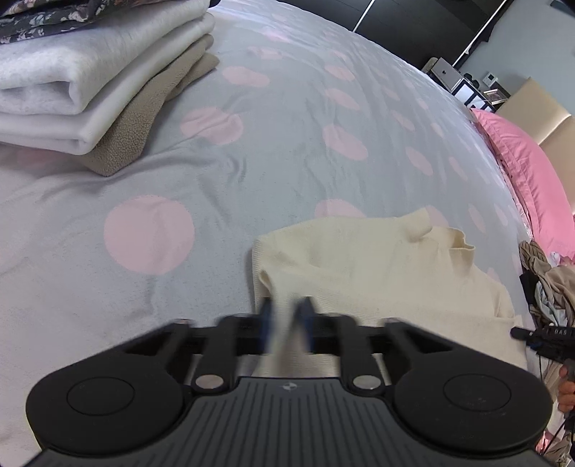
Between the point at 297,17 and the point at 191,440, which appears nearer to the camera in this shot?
the point at 191,440

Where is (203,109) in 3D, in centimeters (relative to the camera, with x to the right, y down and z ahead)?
(-10.1, -15.1, 27.4)

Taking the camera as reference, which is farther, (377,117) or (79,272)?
(377,117)

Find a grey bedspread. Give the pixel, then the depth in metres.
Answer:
(233, 180), 0.239 metres

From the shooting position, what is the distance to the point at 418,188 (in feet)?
1.24

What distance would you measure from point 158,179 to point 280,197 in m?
0.11

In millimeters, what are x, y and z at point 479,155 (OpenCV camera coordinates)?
(662, -293, 732)

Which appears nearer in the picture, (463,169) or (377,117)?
(377,117)

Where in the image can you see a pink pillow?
(520, 172)

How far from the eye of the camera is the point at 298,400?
5.4 cm

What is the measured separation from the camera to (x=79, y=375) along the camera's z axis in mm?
49

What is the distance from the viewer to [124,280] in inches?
6.24

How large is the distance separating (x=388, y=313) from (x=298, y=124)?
25.4 centimetres

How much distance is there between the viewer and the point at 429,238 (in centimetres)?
30.0

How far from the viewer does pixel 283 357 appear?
0.16 meters

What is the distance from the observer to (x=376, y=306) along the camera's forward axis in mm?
208

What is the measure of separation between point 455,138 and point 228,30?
27.38 inches

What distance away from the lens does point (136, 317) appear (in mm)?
151

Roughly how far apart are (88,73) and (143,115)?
0.240 ft
